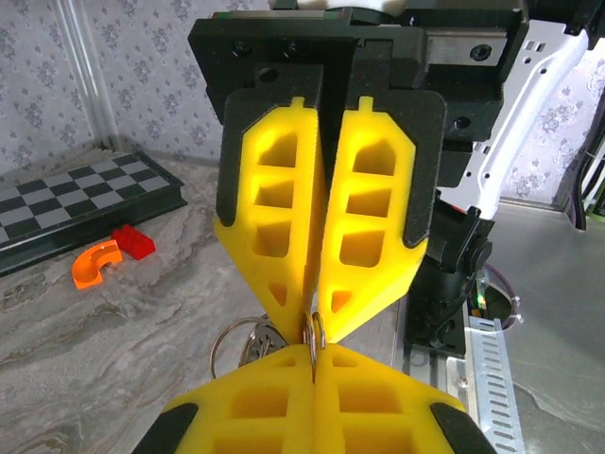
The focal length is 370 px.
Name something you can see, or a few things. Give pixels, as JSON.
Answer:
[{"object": "keyring", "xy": [314, 331]}]

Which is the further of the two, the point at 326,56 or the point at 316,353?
the point at 326,56

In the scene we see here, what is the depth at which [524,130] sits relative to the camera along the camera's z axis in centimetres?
37.1

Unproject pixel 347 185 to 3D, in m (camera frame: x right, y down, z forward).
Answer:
(0.010, -0.011, 0.096)

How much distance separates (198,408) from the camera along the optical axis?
0.208ft

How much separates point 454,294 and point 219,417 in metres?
0.447

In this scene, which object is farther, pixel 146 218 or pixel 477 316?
pixel 146 218

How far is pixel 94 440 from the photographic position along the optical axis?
1.113 feet

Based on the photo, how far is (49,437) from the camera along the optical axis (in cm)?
33.9

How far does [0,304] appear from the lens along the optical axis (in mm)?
463

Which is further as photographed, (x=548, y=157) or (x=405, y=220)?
(x=548, y=157)

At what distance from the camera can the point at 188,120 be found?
82.9cm

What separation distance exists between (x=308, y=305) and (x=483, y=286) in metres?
0.488

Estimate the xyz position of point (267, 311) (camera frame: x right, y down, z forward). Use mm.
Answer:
(-10, 22, 96)

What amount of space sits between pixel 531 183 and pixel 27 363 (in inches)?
32.38

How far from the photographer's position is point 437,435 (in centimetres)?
5.5

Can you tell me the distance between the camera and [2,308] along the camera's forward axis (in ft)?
1.502

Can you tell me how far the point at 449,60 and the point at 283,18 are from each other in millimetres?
52
